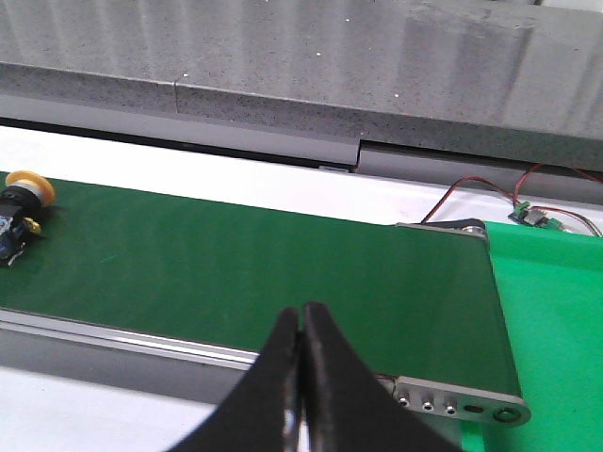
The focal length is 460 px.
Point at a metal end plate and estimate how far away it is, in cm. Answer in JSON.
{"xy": [461, 404], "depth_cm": 28.4}
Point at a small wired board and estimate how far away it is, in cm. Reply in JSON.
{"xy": [533, 216], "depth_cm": 52.2}
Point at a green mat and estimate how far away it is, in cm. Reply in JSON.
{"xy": [555, 310], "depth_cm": 42.3}
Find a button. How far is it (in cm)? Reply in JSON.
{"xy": [32, 184], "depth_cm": 37.8}
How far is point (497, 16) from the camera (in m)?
0.88
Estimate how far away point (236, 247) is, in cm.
37.3
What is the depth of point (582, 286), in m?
0.45
